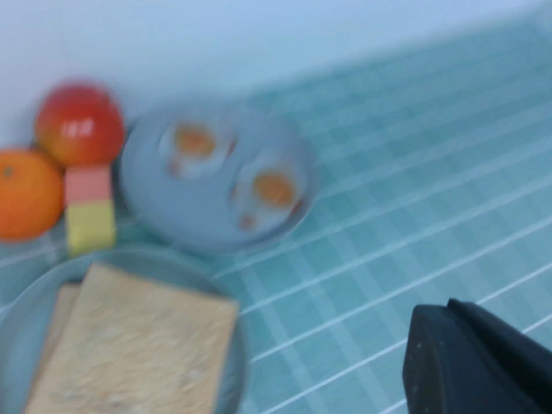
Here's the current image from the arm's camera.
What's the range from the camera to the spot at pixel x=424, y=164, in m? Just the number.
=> 0.61
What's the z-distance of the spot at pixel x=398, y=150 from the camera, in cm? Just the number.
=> 61
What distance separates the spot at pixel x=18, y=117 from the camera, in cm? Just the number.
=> 47
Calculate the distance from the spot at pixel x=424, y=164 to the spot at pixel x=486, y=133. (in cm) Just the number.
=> 12
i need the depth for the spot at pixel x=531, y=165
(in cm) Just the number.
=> 65
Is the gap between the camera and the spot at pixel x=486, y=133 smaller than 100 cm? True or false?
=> True
